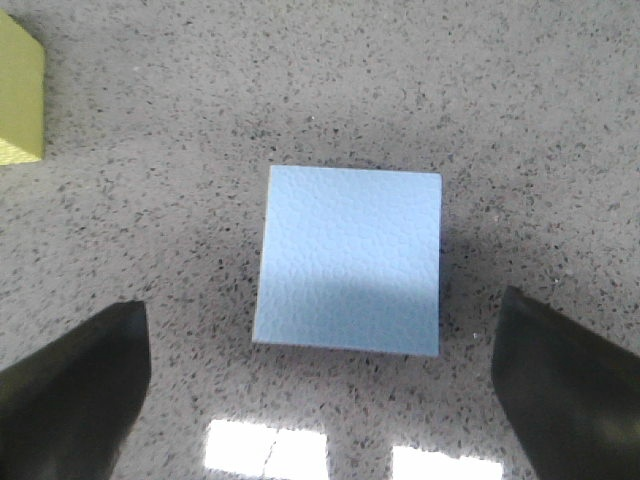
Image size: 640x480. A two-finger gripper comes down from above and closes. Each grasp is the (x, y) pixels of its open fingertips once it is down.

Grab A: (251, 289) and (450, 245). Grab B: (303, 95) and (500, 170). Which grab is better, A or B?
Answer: A

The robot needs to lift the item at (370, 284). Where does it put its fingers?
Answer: [[247, 259], [455, 272]]

